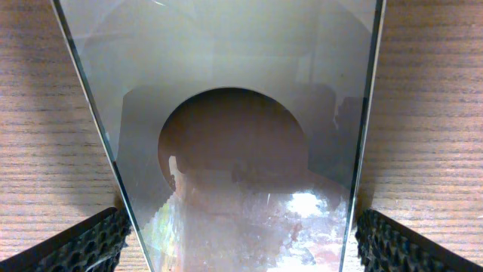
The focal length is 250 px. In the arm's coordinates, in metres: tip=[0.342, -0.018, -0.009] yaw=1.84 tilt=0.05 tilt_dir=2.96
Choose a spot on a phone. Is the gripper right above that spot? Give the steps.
Phone: at (235, 143)
Spot straight below the gripper: (241, 223)
Error right in the picture ≈ -0.002 m
Error up in the picture ≈ 0.039 m
Picture right, in the arm's axes = (cos(yaw), sin(yaw)) = (cos(1.84), sin(1.84)) = (-0.266, 0.964)
Picture up, in the arm's axes = (-sin(yaw), cos(yaw)) = (-0.964, -0.266)
Move = error right · picture right + error up · picture up = -0.002 · (-0.266, 0.964) + 0.039 · (-0.964, -0.266) = (-0.037, -0.012) m
New position = tip + move = (0.342, -0.018) + (-0.037, -0.012) = (0.305, -0.030) m
Length of the move = √((-0.037)² + (-0.012)²) = 0.039 m
Lined up (within 0.02 m)? 0.039 ≥ 0.02, so no
